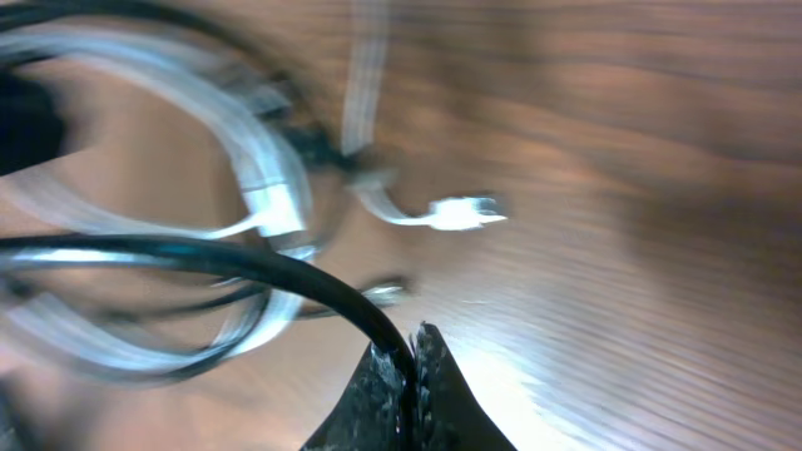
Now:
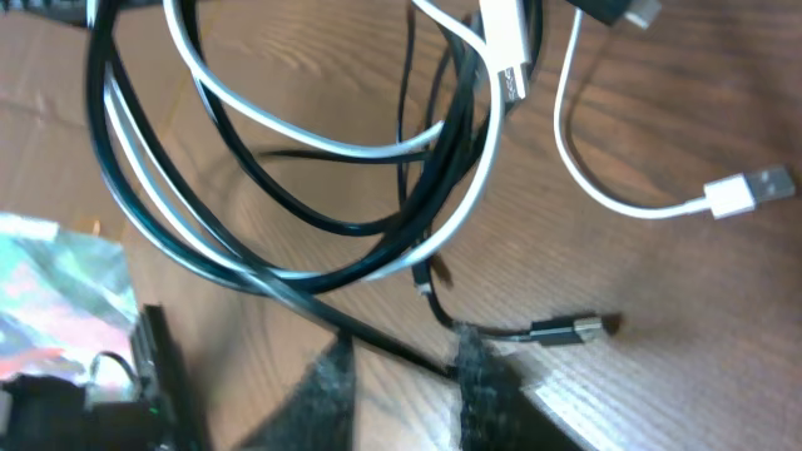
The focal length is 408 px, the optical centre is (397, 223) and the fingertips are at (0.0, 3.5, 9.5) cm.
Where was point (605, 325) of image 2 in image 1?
[398, 285]
